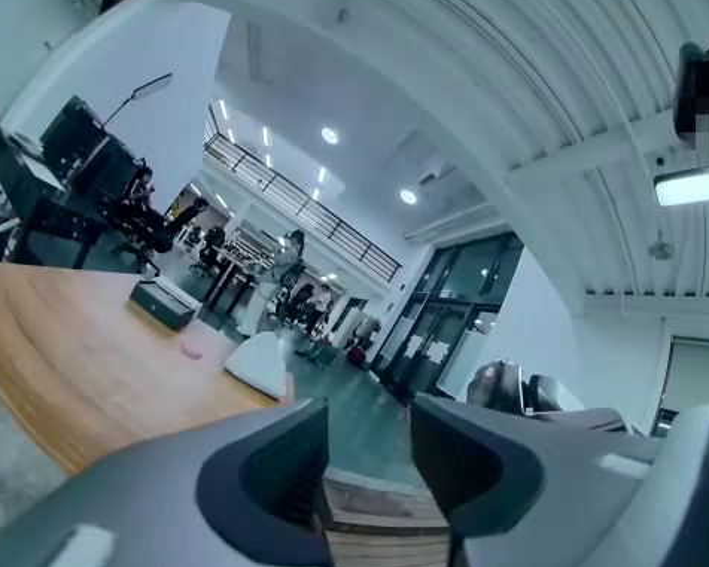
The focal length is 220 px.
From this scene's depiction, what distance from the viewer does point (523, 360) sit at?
7.407 ft

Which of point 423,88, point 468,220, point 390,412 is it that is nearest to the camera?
point 423,88

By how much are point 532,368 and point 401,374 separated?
9.186 feet

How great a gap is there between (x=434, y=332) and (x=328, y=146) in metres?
5.160

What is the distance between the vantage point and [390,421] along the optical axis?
296.5cm

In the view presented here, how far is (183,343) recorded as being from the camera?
2.363ft

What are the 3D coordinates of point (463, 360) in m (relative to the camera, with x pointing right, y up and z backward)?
(1.894, -1.354, -3.518)

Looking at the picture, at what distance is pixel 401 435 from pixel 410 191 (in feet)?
17.449

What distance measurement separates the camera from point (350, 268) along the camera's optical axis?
5.935 metres

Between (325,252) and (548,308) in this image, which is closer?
(548,308)

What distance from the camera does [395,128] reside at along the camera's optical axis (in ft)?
13.326

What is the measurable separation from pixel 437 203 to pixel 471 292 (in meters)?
2.518

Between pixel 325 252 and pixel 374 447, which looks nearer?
pixel 374 447

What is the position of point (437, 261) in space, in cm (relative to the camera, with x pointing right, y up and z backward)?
(223.9, 61.4, -582.4)

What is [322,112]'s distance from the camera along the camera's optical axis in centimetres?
431.3

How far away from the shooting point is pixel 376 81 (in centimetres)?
123.4

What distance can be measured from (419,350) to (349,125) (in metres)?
5.182

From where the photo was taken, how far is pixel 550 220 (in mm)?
1515

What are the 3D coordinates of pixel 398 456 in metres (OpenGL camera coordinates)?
(0.460, -1.897, -2.059)

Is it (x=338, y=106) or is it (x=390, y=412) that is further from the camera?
(x=338, y=106)

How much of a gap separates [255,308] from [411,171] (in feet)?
14.771

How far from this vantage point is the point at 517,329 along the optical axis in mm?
2585

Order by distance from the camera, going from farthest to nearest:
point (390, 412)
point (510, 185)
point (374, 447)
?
1. point (390, 412)
2. point (374, 447)
3. point (510, 185)
